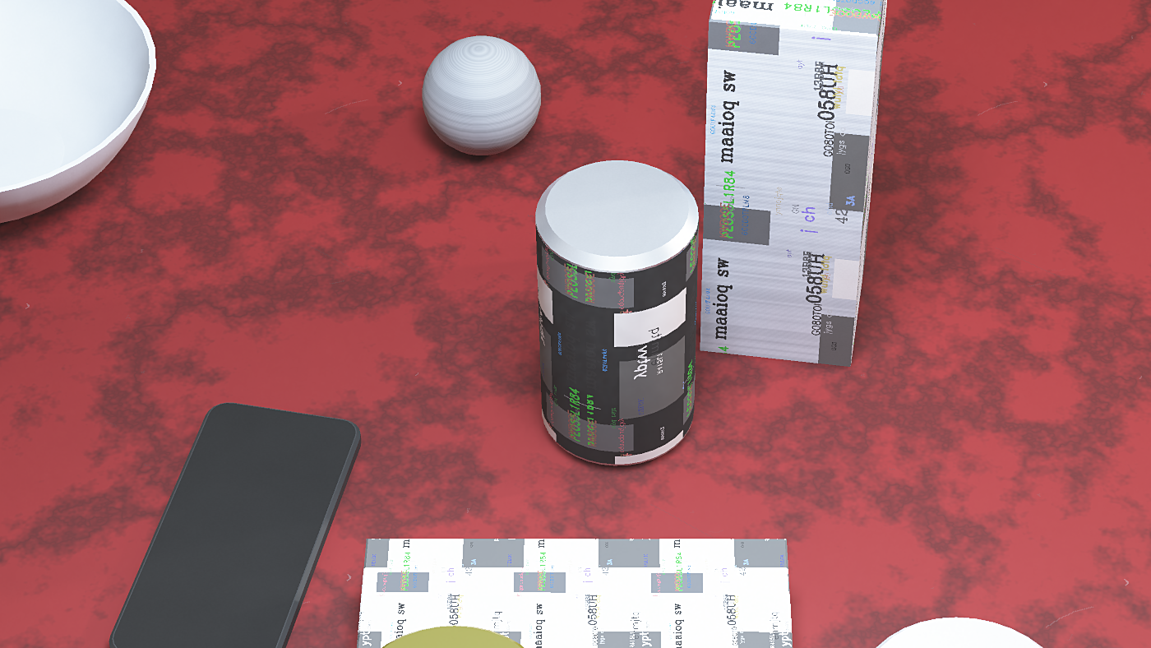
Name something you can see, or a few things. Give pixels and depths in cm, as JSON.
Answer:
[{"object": "ball", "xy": [481, 95], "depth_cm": 125.7}, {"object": "box", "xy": [788, 174], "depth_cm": 111.9}]

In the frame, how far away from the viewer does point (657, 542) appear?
3.525 ft

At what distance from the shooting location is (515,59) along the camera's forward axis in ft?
4.16

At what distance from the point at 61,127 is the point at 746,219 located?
367 millimetres

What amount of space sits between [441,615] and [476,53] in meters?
0.32

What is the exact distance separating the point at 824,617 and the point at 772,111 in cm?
20.6

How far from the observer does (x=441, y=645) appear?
945 mm

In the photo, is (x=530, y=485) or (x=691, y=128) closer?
(x=530, y=485)

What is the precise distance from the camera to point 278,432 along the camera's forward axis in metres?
1.16

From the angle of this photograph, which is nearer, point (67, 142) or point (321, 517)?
point (321, 517)

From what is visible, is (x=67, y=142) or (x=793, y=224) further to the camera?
(x=67, y=142)

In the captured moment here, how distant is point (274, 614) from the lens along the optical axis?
1.09 m

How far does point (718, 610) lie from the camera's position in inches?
41.31

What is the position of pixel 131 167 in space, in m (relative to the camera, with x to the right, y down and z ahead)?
(-0.213, -0.075, 1.295)

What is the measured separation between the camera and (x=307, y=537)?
3.660 ft

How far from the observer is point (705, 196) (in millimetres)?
1136

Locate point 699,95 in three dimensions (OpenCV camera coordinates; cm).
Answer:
(6.1, -11.2, 132.7)
